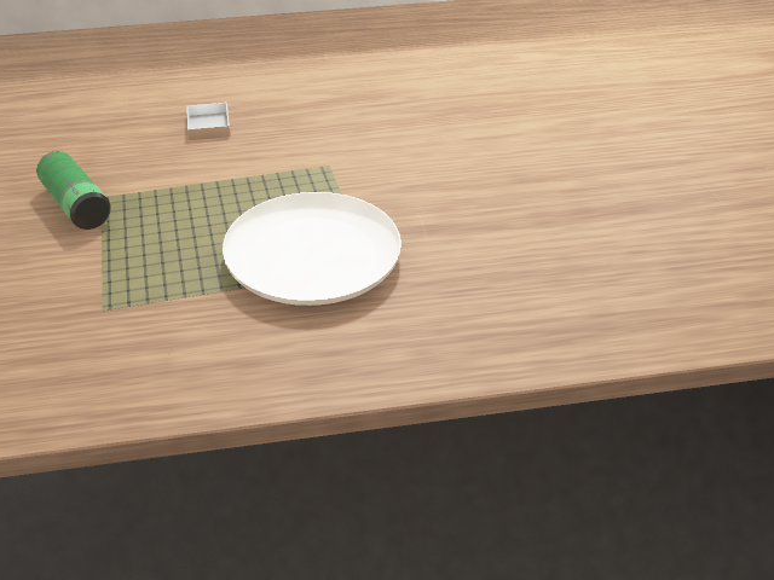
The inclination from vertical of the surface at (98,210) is 0 degrees.
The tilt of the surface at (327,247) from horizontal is 0 degrees.
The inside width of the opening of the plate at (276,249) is 0.211 meters.
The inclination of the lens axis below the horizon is 41 degrees.
